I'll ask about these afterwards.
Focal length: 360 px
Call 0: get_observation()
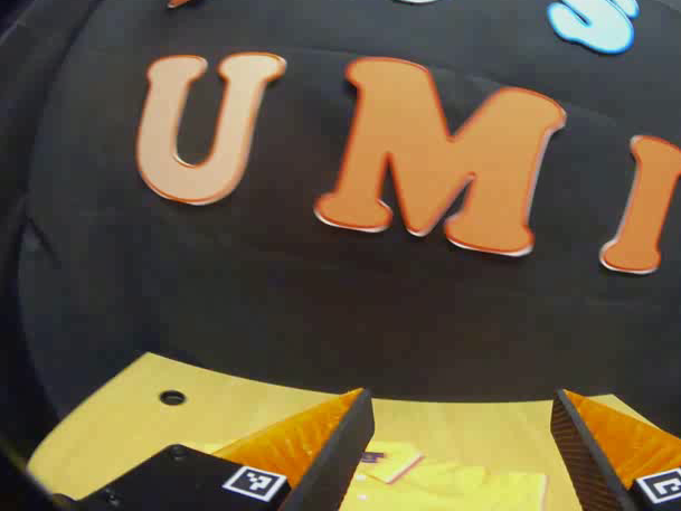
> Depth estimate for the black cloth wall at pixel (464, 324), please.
60.3 centimetres
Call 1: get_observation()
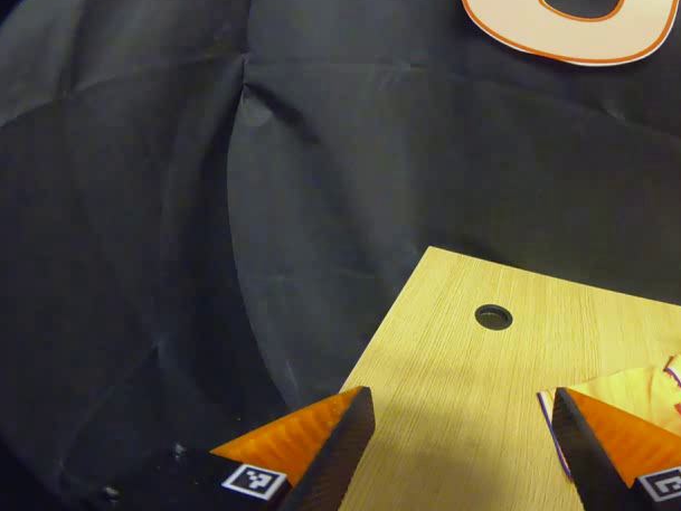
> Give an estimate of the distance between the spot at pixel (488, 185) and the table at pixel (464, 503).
49.3 centimetres
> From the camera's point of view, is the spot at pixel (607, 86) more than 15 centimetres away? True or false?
True
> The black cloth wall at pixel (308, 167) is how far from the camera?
54.6 centimetres
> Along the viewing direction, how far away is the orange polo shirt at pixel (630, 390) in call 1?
32.4 centimetres
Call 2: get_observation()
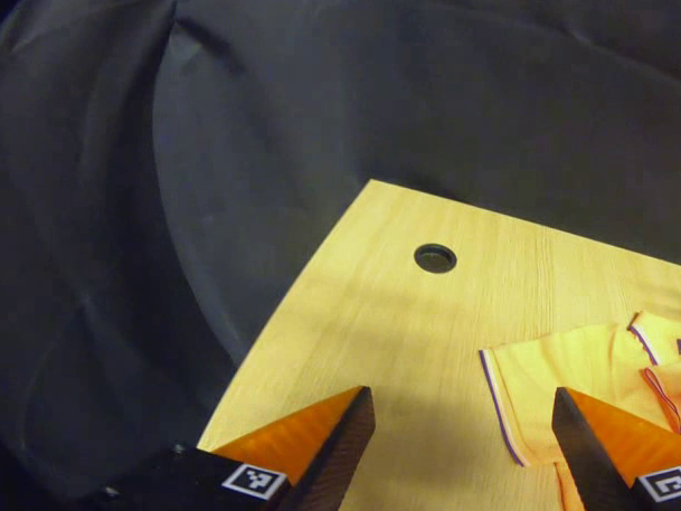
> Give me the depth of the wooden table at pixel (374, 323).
39.0 centimetres
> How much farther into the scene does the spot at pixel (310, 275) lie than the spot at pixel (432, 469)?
18.2 centimetres
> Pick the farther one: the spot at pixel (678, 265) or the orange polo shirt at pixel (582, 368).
The spot at pixel (678, 265)
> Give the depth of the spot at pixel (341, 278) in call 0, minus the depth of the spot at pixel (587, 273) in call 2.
19.5 centimetres
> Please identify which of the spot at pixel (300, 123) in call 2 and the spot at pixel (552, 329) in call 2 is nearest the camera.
The spot at pixel (552, 329) in call 2
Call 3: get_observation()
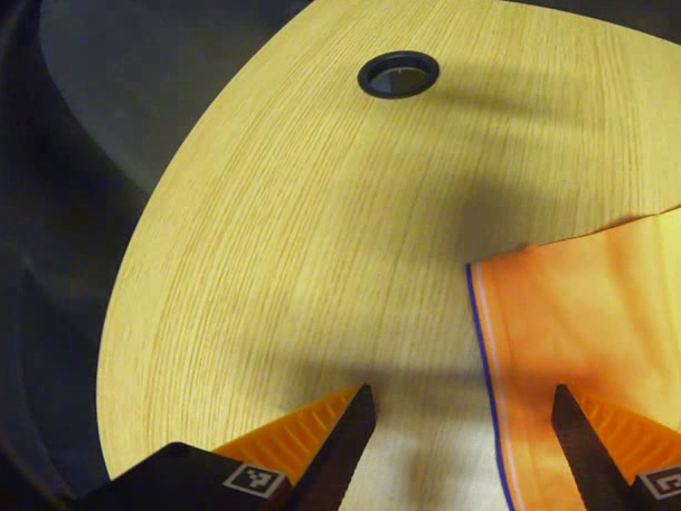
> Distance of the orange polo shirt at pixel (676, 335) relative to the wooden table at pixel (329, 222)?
20.2 centimetres
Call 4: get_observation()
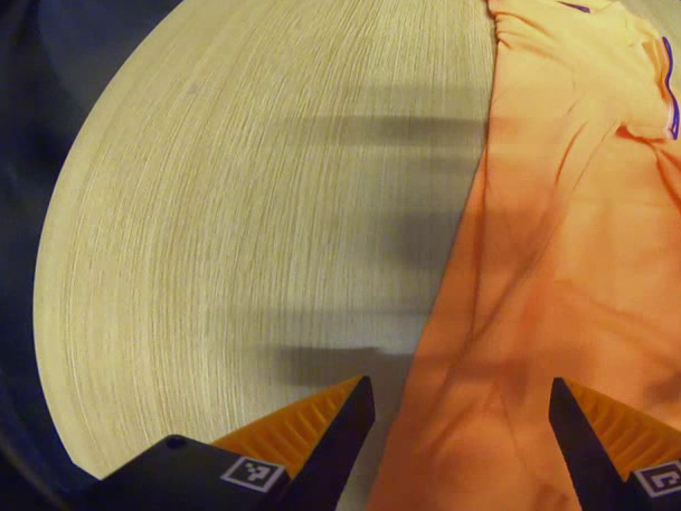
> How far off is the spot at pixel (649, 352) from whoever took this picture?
14.9 centimetres
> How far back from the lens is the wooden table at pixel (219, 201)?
24.2 centimetres
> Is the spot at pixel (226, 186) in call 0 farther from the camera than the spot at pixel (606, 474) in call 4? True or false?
True
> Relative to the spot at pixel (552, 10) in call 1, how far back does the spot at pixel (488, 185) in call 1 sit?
21.6 centimetres
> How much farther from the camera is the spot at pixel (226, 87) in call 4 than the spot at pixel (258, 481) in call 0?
20.0 centimetres
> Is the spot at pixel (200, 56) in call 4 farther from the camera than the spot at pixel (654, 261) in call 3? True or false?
True
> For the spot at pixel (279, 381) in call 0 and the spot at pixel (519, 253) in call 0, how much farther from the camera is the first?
19.7 centimetres
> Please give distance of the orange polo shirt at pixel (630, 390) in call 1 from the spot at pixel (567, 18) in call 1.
57.6 centimetres
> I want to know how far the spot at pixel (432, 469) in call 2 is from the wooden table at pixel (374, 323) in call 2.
18.7 centimetres
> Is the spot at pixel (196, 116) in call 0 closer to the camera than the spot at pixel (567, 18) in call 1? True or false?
False
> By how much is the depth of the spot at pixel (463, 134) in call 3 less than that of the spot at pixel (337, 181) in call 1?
36.0 centimetres
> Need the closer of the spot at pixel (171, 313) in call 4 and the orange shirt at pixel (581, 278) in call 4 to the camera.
The orange shirt at pixel (581, 278) in call 4
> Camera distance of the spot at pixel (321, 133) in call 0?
55.1 centimetres
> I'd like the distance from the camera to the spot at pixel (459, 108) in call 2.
42.3 centimetres
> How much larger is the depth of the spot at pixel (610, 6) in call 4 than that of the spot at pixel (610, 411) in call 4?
14.0 centimetres
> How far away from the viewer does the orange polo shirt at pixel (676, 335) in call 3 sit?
11.7 centimetres
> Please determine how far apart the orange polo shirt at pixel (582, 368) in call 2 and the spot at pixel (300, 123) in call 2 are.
51.7 centimetres
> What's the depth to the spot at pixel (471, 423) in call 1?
34.3 centimetres
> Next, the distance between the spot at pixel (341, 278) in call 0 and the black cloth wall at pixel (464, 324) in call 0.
23.9 centimetres
